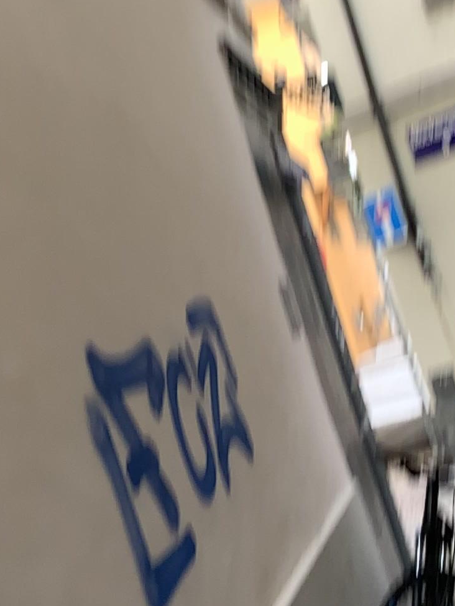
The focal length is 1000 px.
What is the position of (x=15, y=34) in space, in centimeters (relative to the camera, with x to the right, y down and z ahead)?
(-50, -63, 237)

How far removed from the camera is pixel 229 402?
11.1 ft

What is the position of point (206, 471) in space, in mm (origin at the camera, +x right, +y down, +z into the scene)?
(-61, 483, 2828)

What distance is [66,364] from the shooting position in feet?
6.78

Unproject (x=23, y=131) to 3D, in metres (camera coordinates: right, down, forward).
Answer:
(-0.45, -0.38, 2.24)

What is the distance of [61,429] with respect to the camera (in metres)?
1.94

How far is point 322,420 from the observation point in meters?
4.86

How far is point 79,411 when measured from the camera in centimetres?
206

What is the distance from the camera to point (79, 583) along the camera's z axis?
178 cm

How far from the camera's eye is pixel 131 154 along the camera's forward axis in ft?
10.2

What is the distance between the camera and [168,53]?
4.12 meters

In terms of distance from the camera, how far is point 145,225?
3033 millimetres
